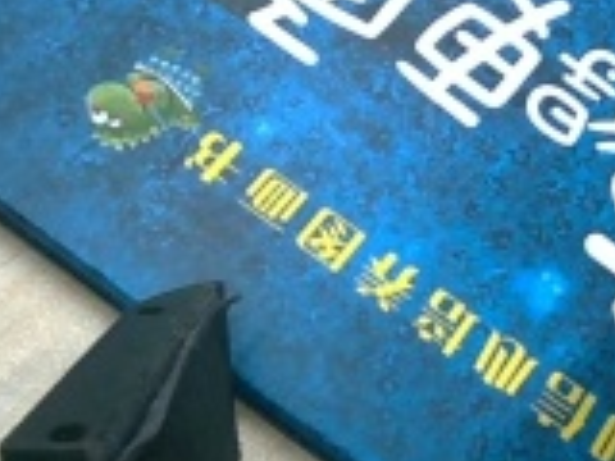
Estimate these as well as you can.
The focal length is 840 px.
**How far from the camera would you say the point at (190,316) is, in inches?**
3.3 in.

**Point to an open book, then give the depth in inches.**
The camera can't see the open book from here.

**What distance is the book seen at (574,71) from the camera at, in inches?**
4.6 in.

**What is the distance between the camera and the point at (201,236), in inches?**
4.1 in.

